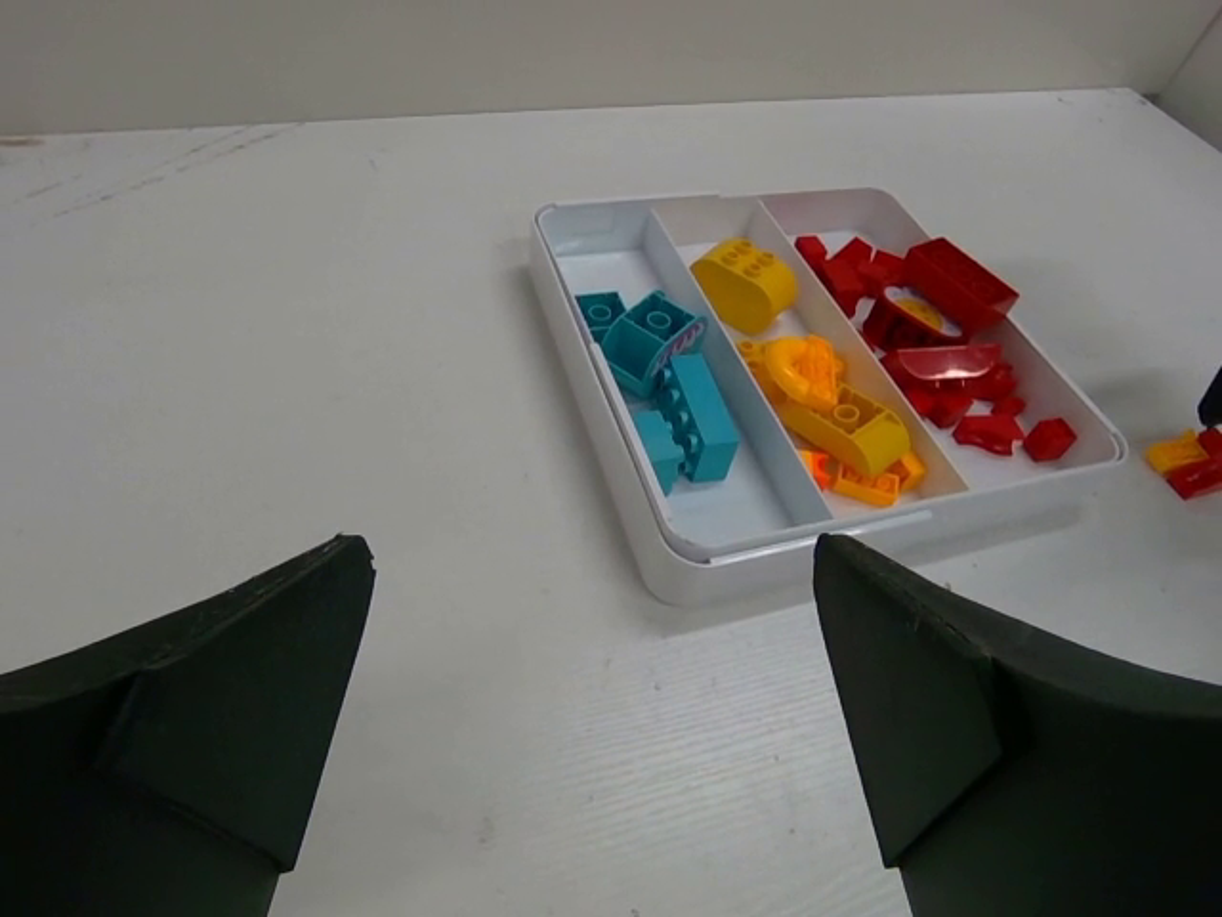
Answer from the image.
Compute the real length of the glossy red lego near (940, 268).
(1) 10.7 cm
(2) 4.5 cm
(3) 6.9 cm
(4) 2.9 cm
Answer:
3
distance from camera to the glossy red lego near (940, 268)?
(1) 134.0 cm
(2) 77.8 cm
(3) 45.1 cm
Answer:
3
